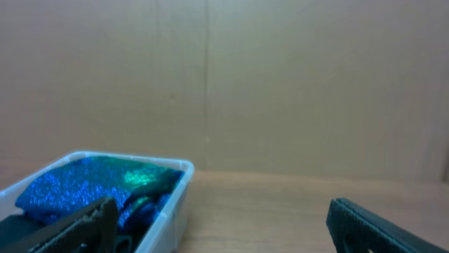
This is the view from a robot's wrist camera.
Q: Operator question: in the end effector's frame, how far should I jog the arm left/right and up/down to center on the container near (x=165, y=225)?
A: left 7.9 cm / down 18.5 cm
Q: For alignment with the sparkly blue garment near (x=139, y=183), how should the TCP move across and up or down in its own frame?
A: left 12.7 cm / down 15.0 cm
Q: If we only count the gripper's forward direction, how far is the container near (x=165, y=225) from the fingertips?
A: 15.5 cm
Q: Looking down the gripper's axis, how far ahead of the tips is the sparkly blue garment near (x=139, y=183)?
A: 20.4 cm
